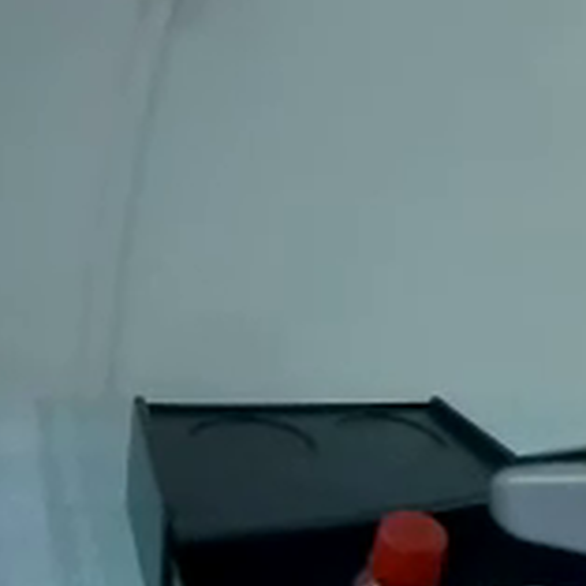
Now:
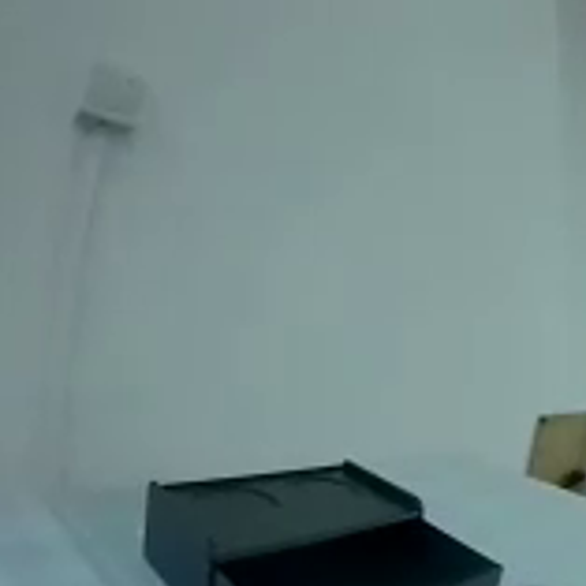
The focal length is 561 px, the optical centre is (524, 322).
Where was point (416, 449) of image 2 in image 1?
[515, 394]
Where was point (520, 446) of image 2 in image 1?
out of view
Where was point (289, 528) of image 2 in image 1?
[316, 494]
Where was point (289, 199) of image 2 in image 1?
[402, 74]
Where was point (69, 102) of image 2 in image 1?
out of view
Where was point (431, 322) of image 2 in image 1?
[564, 244]
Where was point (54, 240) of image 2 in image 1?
[109, 100]
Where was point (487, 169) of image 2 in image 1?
out of view
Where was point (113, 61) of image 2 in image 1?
out of view
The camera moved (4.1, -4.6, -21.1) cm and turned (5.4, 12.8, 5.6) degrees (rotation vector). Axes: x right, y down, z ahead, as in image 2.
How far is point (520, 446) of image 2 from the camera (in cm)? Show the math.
In image 1: out of view, so can't triangulate
Depth ~ 172.4 cm
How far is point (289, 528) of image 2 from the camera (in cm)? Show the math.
In image 1: (316, 494)
Lens distortion: too large to triangulate
Depth ~ 47.5 cm
